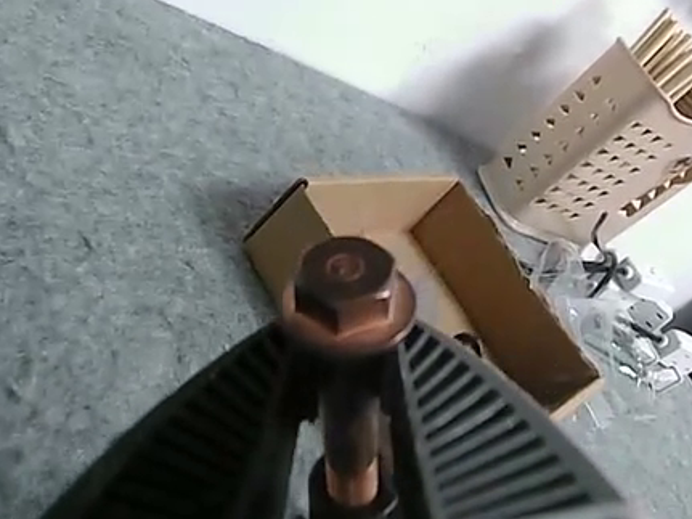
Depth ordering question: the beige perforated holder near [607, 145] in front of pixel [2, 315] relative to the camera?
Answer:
no
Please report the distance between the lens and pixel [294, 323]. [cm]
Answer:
11.9 cm
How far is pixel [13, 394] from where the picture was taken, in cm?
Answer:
23.7 cm
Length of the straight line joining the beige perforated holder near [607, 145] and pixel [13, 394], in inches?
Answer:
17.3 in
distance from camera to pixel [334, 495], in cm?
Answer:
14.5 cm
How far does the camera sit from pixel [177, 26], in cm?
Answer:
45.6 cm
